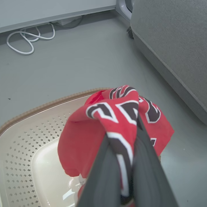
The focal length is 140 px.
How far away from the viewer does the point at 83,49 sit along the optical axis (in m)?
0.626

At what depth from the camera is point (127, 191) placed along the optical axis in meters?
0.062

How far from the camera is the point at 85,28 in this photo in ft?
2.305

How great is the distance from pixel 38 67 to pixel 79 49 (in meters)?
0.183

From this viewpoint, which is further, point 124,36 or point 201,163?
point 124,36

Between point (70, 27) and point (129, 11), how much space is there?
1.011 feet

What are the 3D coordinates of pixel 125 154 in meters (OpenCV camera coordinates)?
(0.010, 0.024, 0.064)

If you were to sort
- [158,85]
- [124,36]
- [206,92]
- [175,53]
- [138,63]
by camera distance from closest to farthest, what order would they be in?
1. [206,92]
2. [175,53]
3. [158,85]
4. [138,63]
5. [124,36]

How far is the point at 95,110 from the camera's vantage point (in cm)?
8.2

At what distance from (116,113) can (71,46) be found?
632mm

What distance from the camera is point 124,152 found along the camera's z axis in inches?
2.52

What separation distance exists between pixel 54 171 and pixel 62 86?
27.3cm

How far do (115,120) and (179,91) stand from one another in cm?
42.9

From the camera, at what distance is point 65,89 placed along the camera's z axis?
1.719 feet

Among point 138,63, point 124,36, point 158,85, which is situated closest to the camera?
point 158,85

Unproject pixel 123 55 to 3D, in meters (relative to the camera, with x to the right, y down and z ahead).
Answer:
(0.090, -0.216, 0.615)

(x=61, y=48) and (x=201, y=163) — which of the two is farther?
(x=61, y=48)

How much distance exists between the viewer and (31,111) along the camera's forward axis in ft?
1.011

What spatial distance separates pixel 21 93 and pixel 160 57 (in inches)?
18.75

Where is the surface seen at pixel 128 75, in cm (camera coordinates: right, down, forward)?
(10.0, -11.1, 55.7)

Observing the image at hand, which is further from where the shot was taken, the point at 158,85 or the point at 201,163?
the point at 158,85

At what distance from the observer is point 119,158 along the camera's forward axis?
63 mm

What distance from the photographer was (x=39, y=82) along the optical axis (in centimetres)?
53.8
